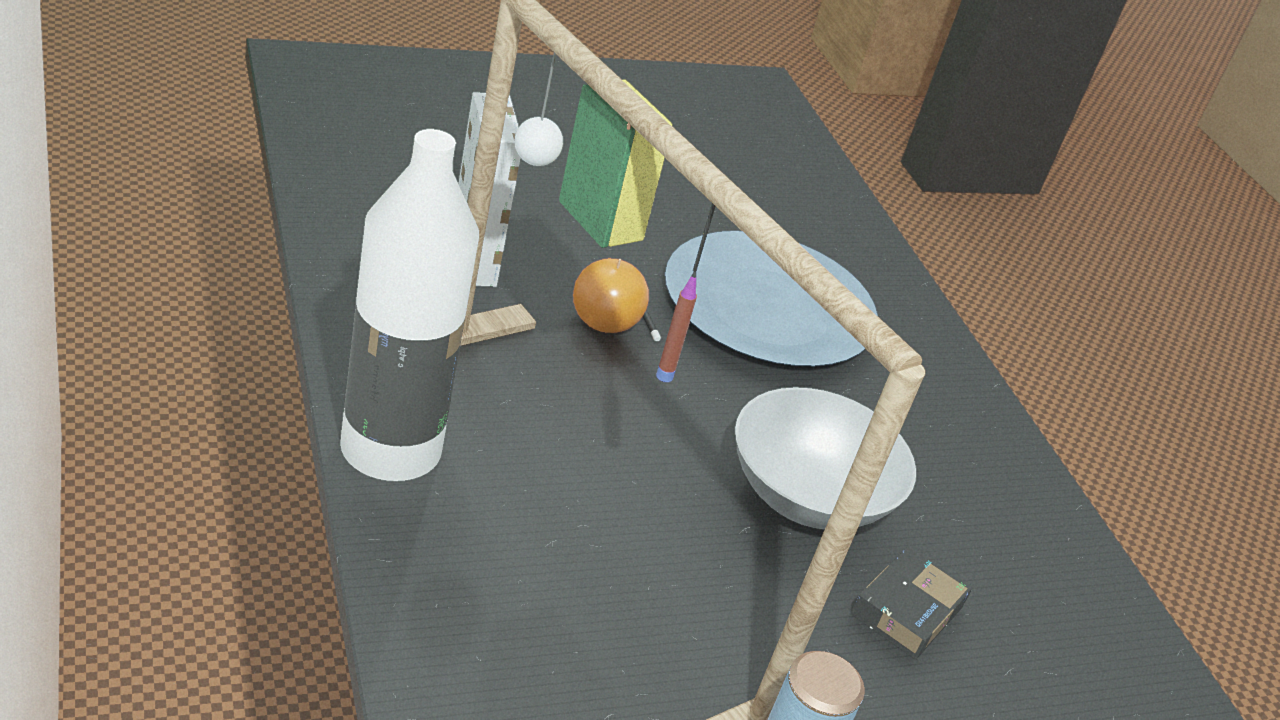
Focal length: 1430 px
Of the pair the bowl located at (814, 454) and the surface at (433, 388), the one farther out is the bowl located at (814, 454).
The scene depth at the bottle located at (409, 317) is 4 ft.
The distance between the lens and the plate located at (761, 302) is 5 ft.
Seen from the camera, the ball located at (538, 141) lies at a depth of 4 ft.
